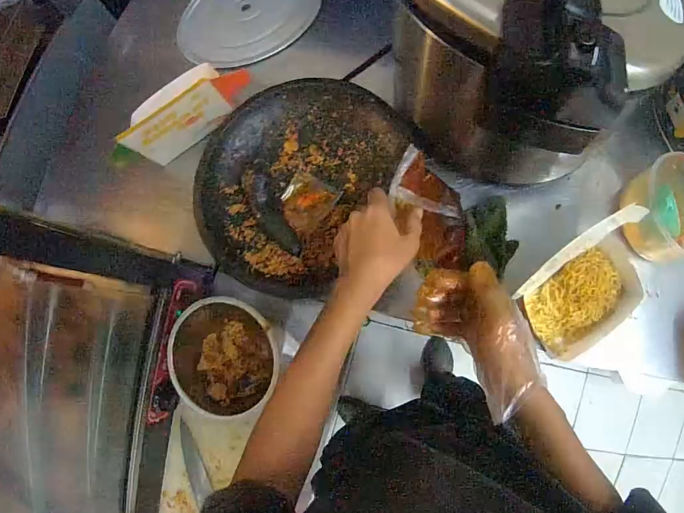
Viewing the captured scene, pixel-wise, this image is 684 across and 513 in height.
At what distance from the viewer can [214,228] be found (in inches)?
23.34

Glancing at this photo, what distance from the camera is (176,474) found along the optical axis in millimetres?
594

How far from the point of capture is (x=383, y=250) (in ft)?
1.397

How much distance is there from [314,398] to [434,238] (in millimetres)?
304

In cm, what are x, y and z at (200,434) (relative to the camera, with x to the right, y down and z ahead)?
(-23.1, 28.7, 58.8)

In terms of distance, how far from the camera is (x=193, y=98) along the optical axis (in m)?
0.555

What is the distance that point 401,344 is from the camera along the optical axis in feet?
4.366

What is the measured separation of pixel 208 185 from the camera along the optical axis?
0.599 metres

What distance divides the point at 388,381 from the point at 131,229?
0.925 meters

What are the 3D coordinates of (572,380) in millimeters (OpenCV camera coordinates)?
(867, 461, 1301)

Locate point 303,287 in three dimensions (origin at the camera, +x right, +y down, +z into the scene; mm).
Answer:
(-56, 45, 594)

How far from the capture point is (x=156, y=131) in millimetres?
569

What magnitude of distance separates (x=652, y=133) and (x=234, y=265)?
0.763 m

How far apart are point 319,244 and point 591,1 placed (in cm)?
46.6

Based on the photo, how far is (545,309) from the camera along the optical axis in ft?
1.843

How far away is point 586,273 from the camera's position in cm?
53.3

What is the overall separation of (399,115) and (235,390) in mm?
478
